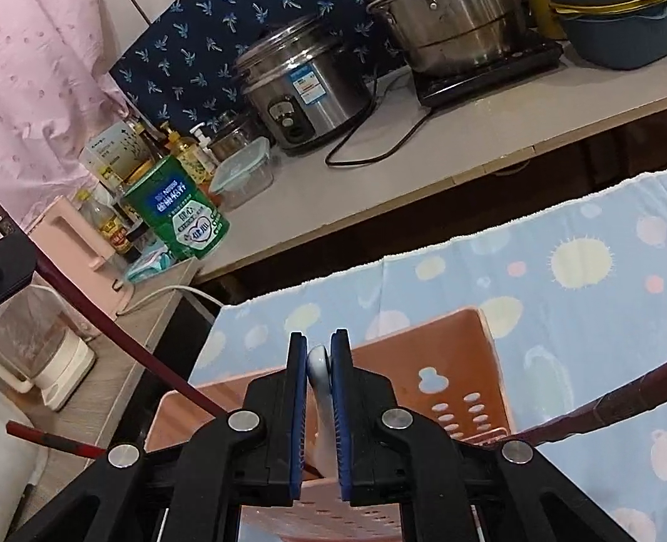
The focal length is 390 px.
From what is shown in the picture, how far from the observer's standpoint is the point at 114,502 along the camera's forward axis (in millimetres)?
49

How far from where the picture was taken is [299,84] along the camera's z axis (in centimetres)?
70.6

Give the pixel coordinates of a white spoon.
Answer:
(320,391)

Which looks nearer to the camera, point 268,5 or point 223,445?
point 223,445

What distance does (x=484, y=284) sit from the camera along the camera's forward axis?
347 mm

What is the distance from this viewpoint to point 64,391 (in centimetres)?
51.7

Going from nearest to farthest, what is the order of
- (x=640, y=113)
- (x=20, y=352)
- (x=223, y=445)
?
(x=223, y=445) < (x=640, y=113) < (x=20, y=352)

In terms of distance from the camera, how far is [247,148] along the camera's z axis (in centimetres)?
88.1

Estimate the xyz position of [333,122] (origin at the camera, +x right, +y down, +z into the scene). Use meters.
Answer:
(0.002, -0.305, 0.764)

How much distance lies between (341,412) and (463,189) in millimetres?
533

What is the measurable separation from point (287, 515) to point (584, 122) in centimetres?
51.7

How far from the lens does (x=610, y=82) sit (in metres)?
0.420

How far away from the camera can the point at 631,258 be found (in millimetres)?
270

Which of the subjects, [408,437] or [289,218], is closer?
[408,437]

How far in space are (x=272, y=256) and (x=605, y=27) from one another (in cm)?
66.4

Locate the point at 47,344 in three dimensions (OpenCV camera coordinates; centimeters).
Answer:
(-52.8, 14.6, 56.8)

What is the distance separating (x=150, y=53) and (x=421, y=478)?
1258 millimetres

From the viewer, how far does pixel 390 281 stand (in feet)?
1.376
